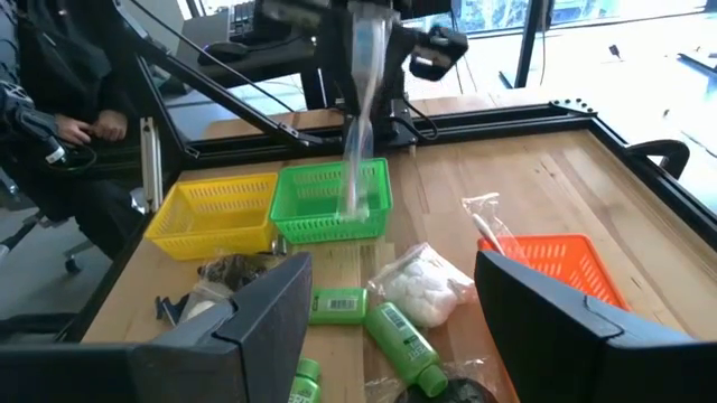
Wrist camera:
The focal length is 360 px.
Working right-to-left across the frame, which of the small green bottle located at (305, 387) and the cap located at (431, 382) gets handled last, the cap located at (431, 382) or the small green bottle located at (305, 387)?
=> The small green bottle
If I tell you to grab whichever is farther right in the image, which do you take, the small green bottle located at (305, 387) or the cap located at (431, 382)?
=> The cap
